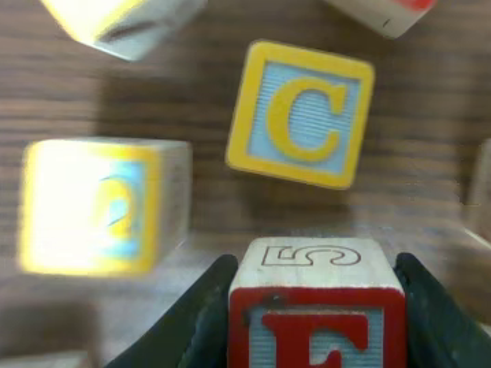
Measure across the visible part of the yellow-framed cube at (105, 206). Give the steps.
True size ≈ 3.2 cm
Edges: (102, 276), (108, 139)
Size in the image = √((108 - 102)² + (276 - 139)²) = 137 px
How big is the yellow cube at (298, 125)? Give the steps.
True size ≈ 3.0 cm
Edges: (288, 178), (314, 50)
Size in the image = √((314 - 288)² + (178 - 50)²) = 131 px
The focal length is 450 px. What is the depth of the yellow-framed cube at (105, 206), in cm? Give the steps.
Distance from the camera = focal length × true size / size in the image = 450 × 3.2 / 137 = 10.5 cm
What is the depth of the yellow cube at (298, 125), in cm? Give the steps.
Distance from the camera = focal length × true size / size in the image = 450 × 3.0 / 131 = 10.3 cm
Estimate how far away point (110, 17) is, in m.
0.102
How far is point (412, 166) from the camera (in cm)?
13.4
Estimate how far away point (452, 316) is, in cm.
6.7
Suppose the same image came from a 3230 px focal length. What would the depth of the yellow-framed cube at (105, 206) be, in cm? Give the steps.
Distance from the camera = focal length × true size / size in the image = 3230 × 3.2 / 137 = 75.4 cm
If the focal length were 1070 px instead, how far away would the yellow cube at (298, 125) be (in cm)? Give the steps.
Distance from the camera = focal length × true size / size in the image = 1070 × 3.0 / 131 = 24.5 cm
